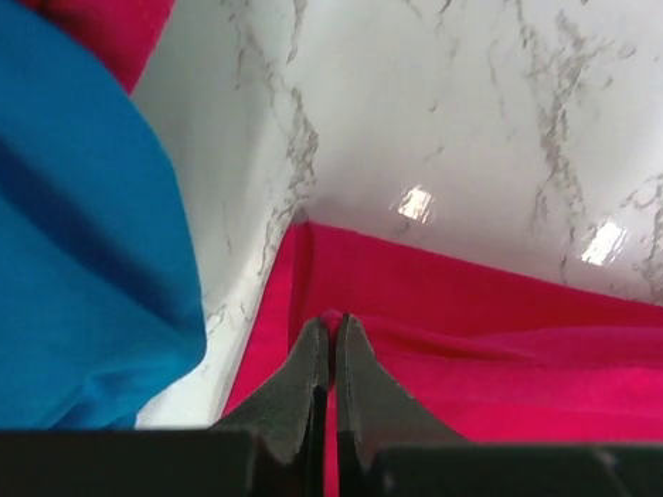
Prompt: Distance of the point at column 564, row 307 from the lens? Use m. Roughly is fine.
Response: approximately 0.23 meters

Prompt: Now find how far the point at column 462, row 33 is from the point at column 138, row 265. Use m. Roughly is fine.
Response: approximately 0.13 meters

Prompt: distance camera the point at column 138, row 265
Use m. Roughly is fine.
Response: approximately 0.13 meters

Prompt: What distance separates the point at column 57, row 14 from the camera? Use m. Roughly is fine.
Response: approximately 0.10 meters

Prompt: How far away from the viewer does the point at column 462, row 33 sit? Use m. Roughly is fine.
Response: approximately 0.19 meters

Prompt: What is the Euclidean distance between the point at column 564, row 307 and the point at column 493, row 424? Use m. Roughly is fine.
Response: approximately 0.06 meters

